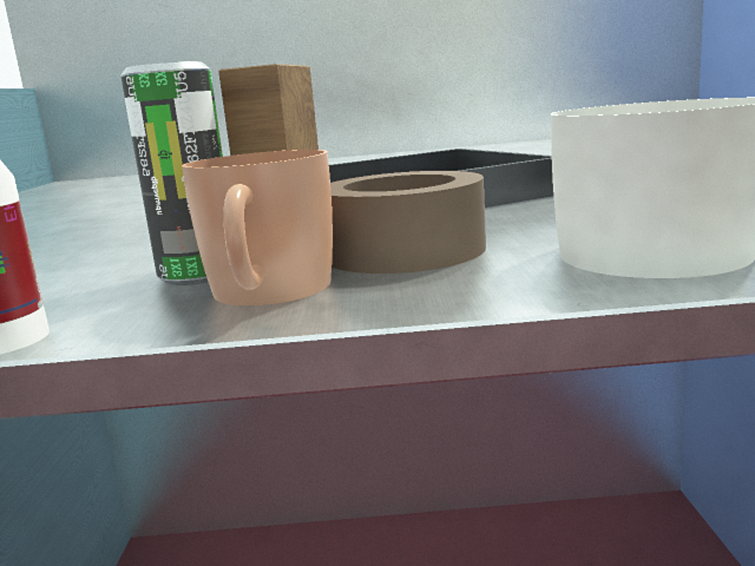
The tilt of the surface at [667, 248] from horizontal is 85 deg.
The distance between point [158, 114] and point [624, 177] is 26.4cm.
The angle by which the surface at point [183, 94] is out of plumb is 0 deg.
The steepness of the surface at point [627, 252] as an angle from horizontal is 84 deg.
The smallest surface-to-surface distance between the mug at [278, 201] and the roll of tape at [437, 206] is 0.8cm.
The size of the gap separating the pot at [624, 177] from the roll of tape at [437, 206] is 4.5cm.
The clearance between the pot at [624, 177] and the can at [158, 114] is 20.4cm.
